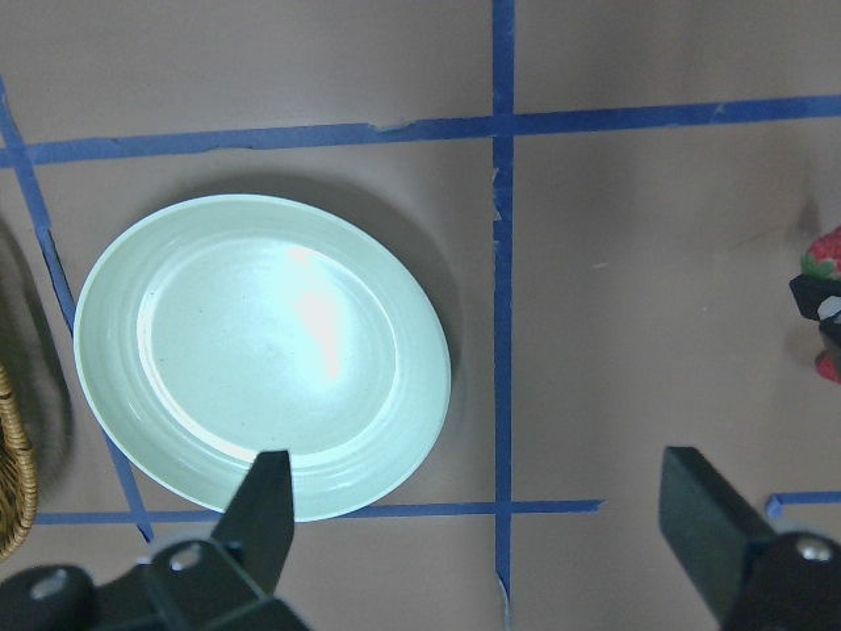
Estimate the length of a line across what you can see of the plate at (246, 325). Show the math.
Real span ≈ 19.4 cm
Edges: (75, 333), (449, 378)
Span in the image = √((449 - 75)² + (378 - 333)²) = 377 px
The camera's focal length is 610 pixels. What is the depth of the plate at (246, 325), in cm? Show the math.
Distance = focal length · real span / span in the image = 610 · 19.4 / 377 = 31.4 cm
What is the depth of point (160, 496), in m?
0.39
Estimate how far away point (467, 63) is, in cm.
27.6
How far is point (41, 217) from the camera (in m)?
0.31
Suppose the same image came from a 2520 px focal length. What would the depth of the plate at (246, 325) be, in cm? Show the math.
Distance = focal length · real span / span in the image = 2520 · 19.4 / 377 = 129.7 cm
